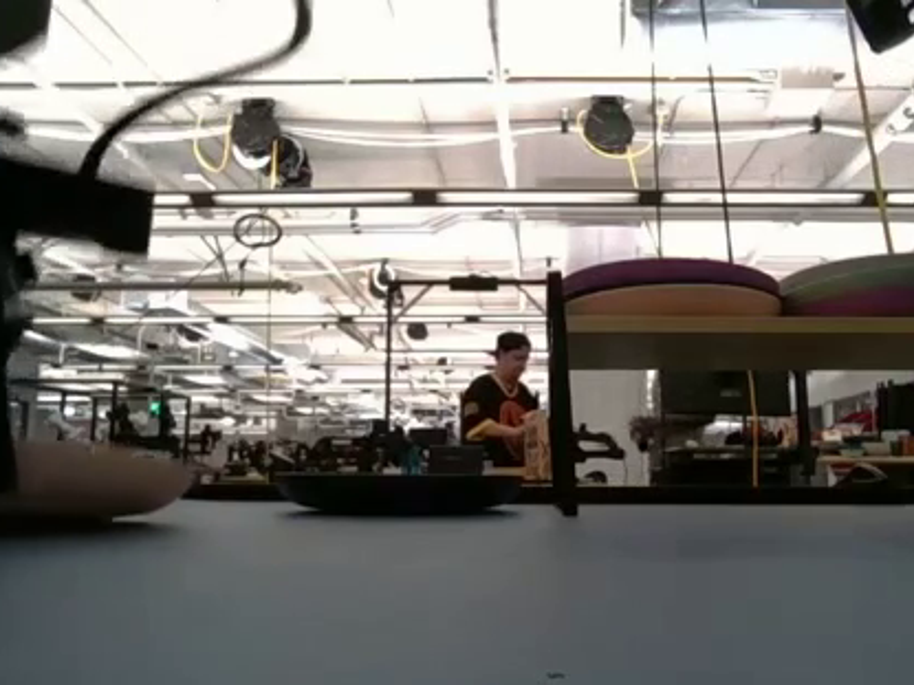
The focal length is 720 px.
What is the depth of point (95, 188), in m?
0.279
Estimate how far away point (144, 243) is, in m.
0.295
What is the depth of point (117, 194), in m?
0.283
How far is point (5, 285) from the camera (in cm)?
21.6
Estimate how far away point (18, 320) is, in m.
0.262
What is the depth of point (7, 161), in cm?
26.5
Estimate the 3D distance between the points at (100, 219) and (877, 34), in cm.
36.2
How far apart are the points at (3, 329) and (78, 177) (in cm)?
6.4
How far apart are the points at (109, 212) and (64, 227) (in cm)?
1.6
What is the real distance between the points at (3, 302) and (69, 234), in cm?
7.4
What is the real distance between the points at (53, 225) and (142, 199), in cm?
3.3
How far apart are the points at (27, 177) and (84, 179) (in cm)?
1.8
